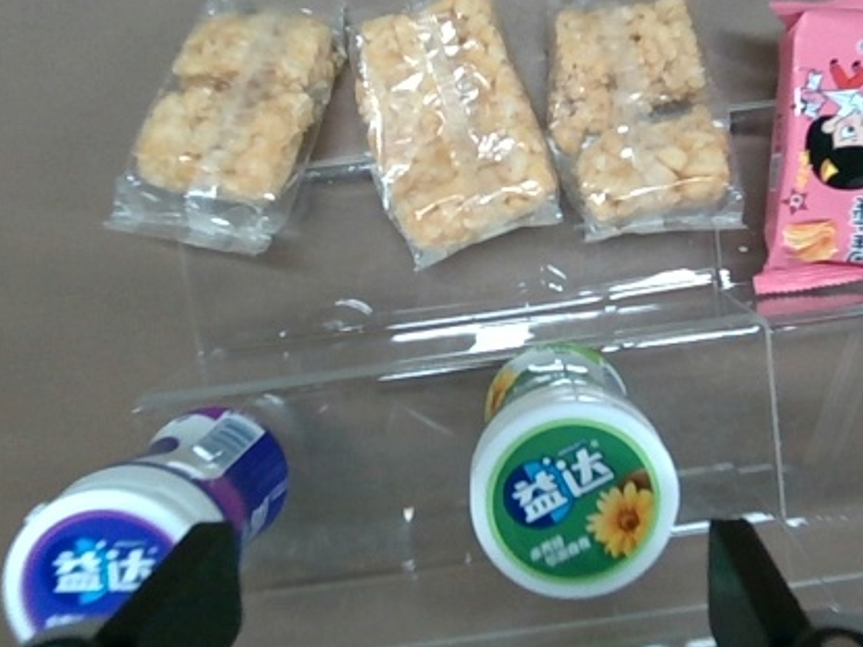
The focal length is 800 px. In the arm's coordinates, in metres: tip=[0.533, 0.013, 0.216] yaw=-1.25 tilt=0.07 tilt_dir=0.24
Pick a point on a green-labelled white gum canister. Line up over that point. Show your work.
Green-labelled white gum canister: pixel (572, 473)
Where the gripper would land: (494, 440)
Gap right in the image ≈ 0.020 m
Gap up in the image ≈ -0.008 m
Image right, in the arm's axes = (cos(yaw), sin(yaw)) = (cos(-1.25), sin(-1.25)) = (0.315, -0.949)
Image up, in the arm's axes = (-sin(yaw), cos(yaw)) = (0.949, 0.315)
Move = gap right * image right + gap up * image up = 0.020 * (0.315, -0.949) + (-0.008) * (0.949, 0.315) = (-0.001, -0.022) m
New position = tip + move = (0.533, 0.013) + (-0.001, -0.022) = (0.532, -0.009) m
Length of the move = sqrt((-0.001)^2 + (-0.022)^2) = 0.022 m
Lined up before moving (within 0.02 m)? 0.022 >= 0.02, so no
